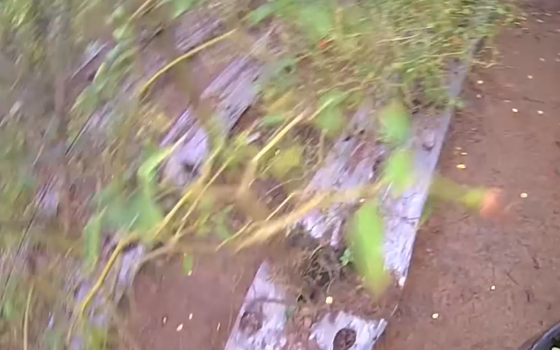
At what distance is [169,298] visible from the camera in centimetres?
177.3

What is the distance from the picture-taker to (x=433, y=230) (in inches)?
58.44

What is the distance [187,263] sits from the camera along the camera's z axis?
5.725 feet

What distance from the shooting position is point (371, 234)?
1469 mm

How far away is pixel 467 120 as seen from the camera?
1.788 m

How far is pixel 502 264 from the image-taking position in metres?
1.325

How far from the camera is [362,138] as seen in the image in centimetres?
182.3

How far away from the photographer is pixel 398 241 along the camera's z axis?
4.591ft
